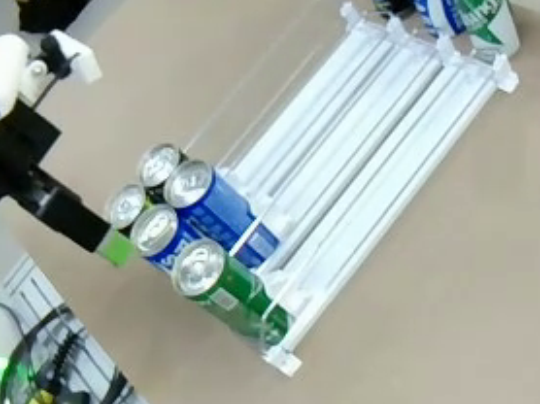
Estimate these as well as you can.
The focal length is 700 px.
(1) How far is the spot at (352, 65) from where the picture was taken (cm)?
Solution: 81.0 centimetres
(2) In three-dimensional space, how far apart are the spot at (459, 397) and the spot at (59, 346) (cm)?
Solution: 66.4 centimetres
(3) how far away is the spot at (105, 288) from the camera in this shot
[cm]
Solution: 83.8 centimetres
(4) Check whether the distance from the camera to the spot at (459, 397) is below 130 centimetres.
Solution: Yes
